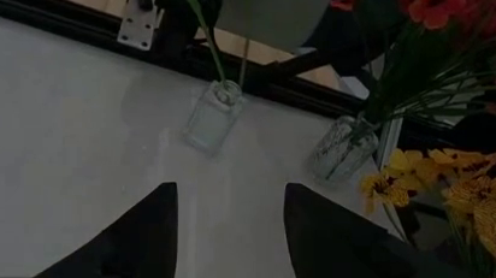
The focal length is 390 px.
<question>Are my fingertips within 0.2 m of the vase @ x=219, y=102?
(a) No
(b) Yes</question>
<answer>(a) No</answer>
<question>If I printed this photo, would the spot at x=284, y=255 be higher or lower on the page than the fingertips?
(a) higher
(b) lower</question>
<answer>(b) lower</answer>
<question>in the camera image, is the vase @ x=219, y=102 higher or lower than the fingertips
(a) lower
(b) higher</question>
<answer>(b) higher</answer>
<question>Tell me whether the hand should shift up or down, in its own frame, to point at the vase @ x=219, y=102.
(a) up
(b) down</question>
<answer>(b) down</answer>
